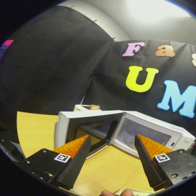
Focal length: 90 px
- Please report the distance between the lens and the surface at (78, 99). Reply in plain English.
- The surface at (78, 99) is at a depth of 103.5 cm.
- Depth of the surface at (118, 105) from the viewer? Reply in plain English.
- The surface at (118, 105) sits 79.6 cm from the camera.
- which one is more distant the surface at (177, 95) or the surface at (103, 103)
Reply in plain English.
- Of the surface at (177, 95) and the surface at (103, 103), the camera is farther from the surface at (103, 103).
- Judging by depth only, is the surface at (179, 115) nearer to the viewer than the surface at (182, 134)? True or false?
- false
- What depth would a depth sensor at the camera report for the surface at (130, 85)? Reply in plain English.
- The distance between the camera and the surface at (130, 85) comes out to 75.1 cm.
